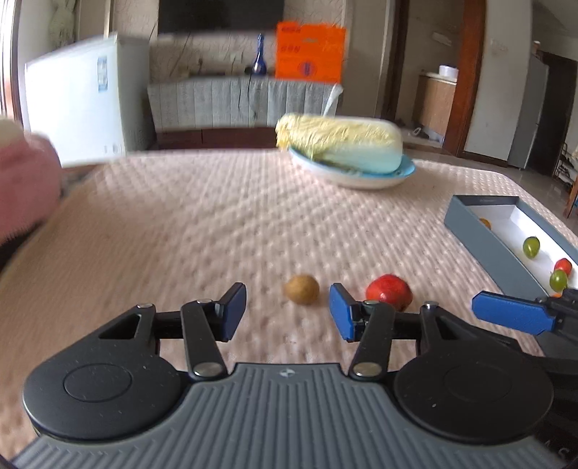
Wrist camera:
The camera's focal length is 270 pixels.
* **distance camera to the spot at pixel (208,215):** 290 mm.
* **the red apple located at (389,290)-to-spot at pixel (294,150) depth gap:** 218 mm.
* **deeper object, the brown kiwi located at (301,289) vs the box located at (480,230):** The box.
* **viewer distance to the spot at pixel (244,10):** 1421 mm.
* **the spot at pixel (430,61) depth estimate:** 2721 mm.
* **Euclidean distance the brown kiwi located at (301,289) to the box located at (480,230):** 213 mm.
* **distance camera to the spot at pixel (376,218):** 310 mm.
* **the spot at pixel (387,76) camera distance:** 1824 mm.
